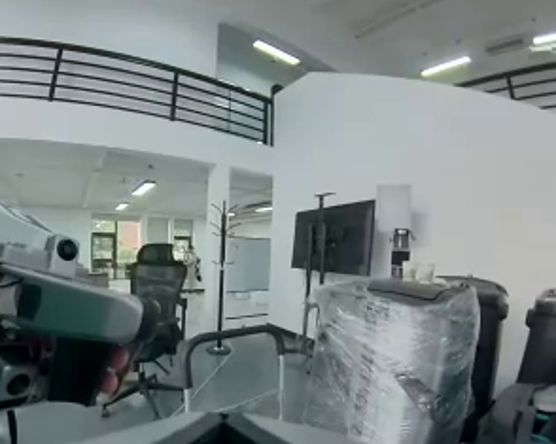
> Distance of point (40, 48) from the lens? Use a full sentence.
Along the camera's viewing axis, point (40, 48) is 2.52 m out.
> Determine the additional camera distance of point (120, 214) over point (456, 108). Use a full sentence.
Measured from the camera, point (120, 214) sits behind point (456, 108) by 4.73 m.
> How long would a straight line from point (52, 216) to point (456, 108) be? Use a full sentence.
The distance from point (52, 216) to point (456, 108) is 8.17 m.
